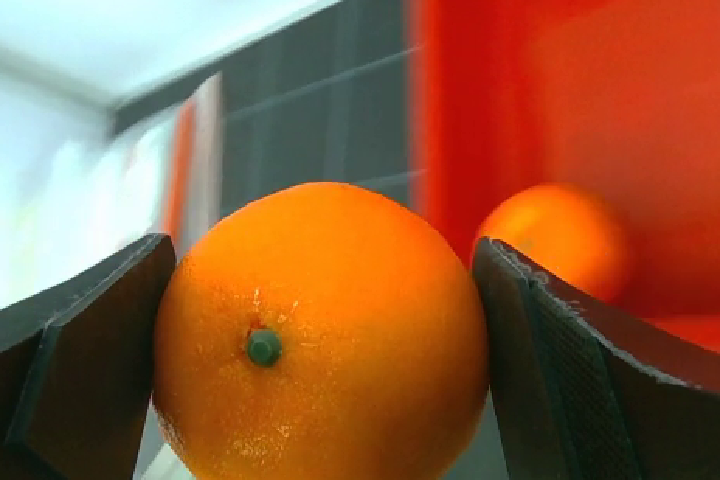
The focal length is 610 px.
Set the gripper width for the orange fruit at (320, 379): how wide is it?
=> 0.063 m.
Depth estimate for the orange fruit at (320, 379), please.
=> 0.101 m.
